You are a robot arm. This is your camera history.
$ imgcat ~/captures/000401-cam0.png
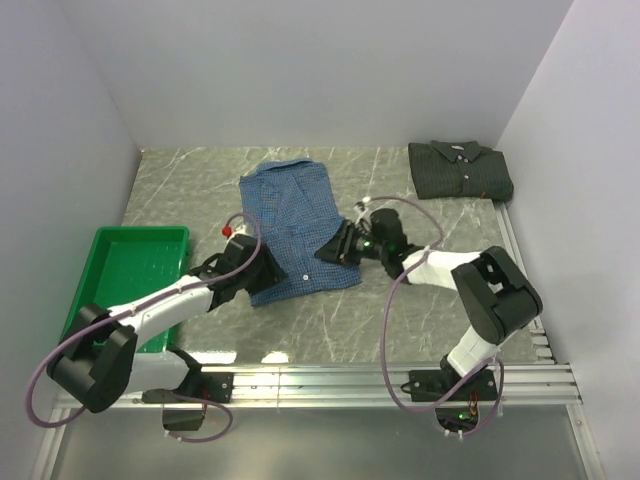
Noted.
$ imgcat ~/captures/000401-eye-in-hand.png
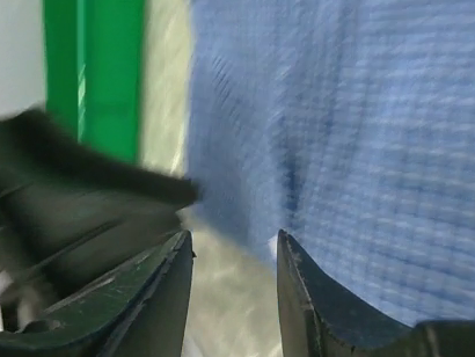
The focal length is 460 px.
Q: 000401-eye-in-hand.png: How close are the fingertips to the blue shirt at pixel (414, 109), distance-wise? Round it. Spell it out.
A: nine centimetres
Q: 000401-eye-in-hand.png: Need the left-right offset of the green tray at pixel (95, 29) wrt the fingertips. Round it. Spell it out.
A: left fourteen centimetres
